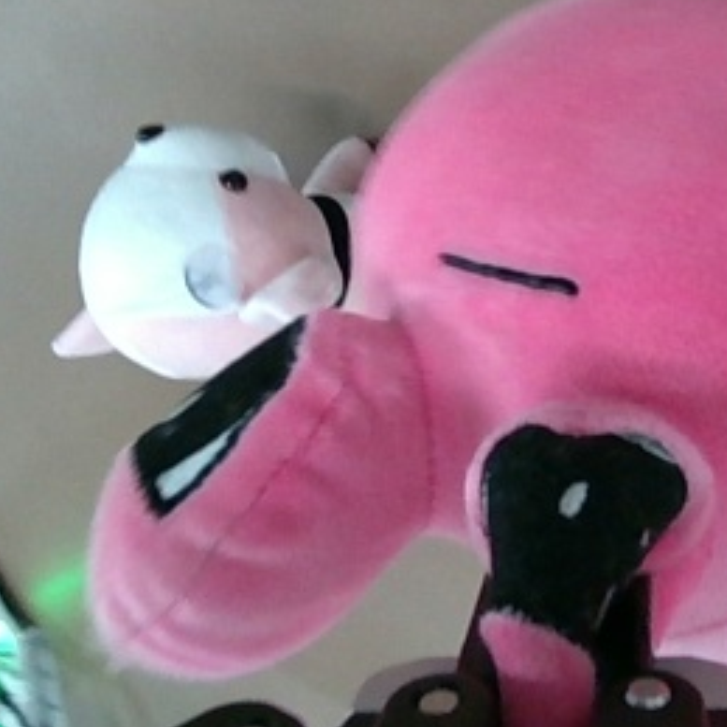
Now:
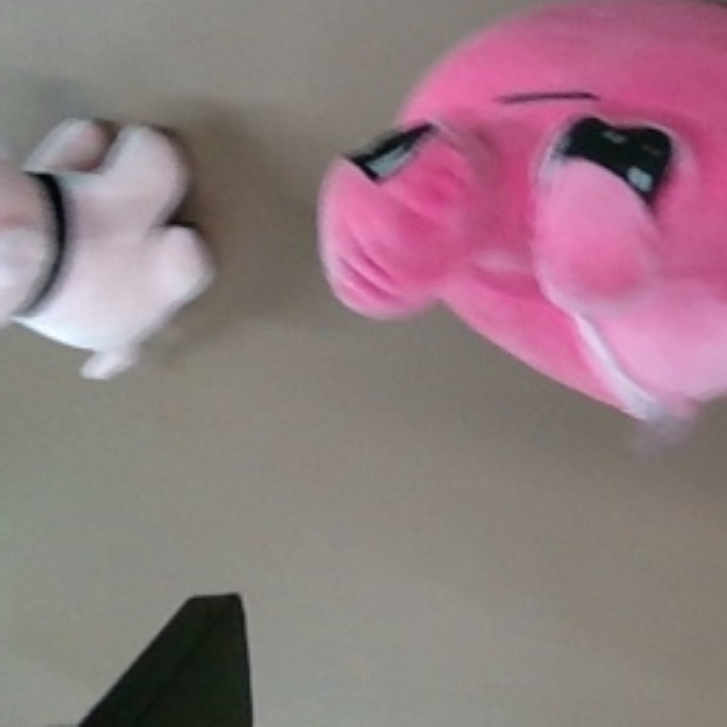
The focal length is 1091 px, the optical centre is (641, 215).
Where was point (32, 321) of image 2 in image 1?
hidden
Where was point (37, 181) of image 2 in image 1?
[318, 206]
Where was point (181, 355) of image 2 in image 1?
hidden
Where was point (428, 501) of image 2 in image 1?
hidden
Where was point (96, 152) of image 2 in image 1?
[368, 174]
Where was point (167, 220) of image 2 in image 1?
hidden
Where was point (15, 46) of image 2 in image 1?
[288, 64]
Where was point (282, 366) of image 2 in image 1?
hidden
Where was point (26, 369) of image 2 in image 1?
hidden
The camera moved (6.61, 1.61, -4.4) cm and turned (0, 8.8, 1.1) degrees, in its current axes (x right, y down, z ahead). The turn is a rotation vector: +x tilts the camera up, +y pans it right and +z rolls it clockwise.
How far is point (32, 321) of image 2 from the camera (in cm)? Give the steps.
In image 1: hidden, so can't triangulate
Depth by eye ≈ 54.3 cm
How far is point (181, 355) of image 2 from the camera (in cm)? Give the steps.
In image 1: hidden, so can't triangulate
Depth by eye ≈ 63.2 cm
